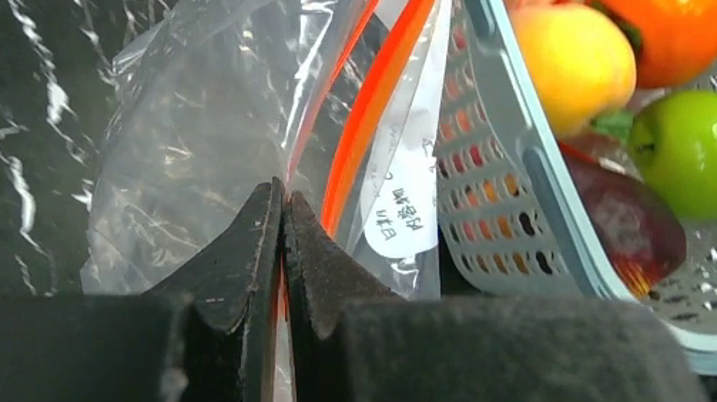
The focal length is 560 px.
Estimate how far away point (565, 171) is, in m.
0.257
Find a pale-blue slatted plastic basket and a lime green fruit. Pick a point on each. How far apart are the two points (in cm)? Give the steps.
Pale-blue slatted plastic basket: at (530, 241), depth ≈ 30.1 cm
Lime green fruit: at (692, 137), depth ≈ 30.7 cm
Offset in the image plane ≈ 10.9 cm
Depth offset = 30.7 − 30.1 = 0.6 cm
Distance = √(offset in the image plane² + depth offset²) = √(10.9² + 0.6²) = 10.9 cm
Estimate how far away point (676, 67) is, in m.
0.313
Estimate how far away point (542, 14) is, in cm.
32.0
